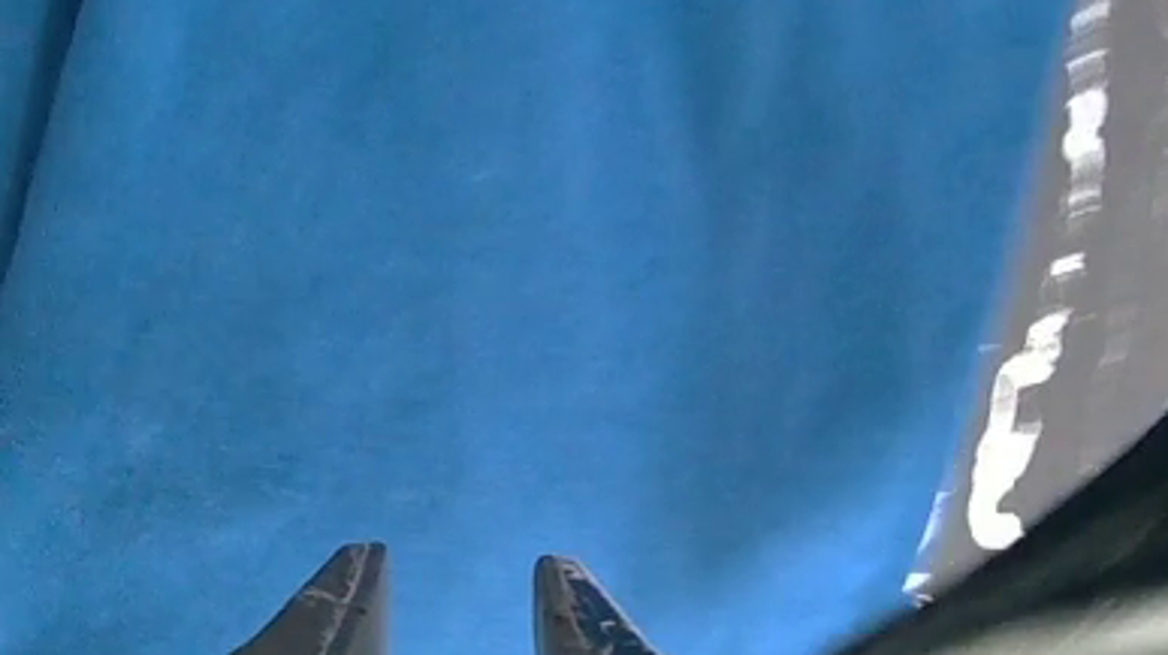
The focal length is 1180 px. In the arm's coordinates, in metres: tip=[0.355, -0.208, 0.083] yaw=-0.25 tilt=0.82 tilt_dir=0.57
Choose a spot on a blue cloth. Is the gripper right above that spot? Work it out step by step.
Blue cloth: pixel (502, 101)
Spot straight below the gripper: (255, 455)
Offset right in the image ≈ 0.047 m
Offset up in the image ≈ 0.057 m
Image right, in the arm's axes = (cos(yaw), sin(yaw)) = (cos(-0.25), sin(-0.25)) = (0.969, -0.247)
Image up, in the arm's axes = (-sin(yaw), cos(yaw)) = (0.247, 0.969)
Move = offset right × image right + offset up × image up = 0.047 × (0.969, -0.247) + 0.057 × (0.247, 0.969) = (0.060, 0.044) m
Target = tip + move = (0.355, -0.208) + (0.060, 0.044) = (0.415, -0.164) m
Length of the move = √(0.060² + 0.044²) = 0.074 m
Lined up (within 0.02 m)? 0.074 ≥ 0.02, so no
